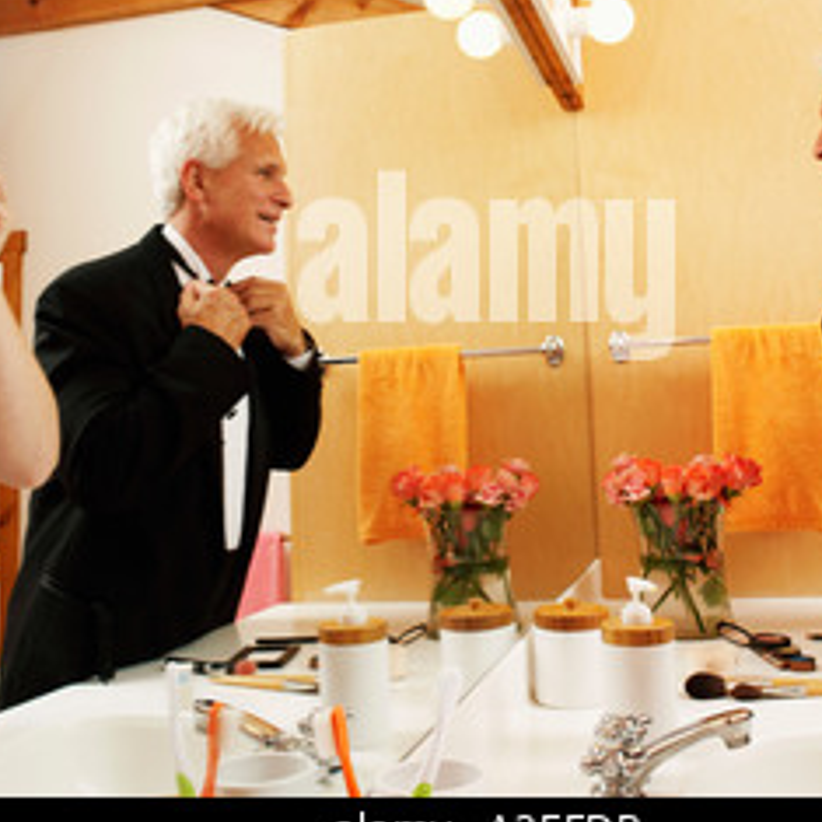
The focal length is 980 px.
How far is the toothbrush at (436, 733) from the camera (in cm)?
83.0
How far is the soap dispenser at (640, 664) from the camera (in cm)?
109.4
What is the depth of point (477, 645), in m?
1.227
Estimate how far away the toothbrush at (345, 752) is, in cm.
82.4
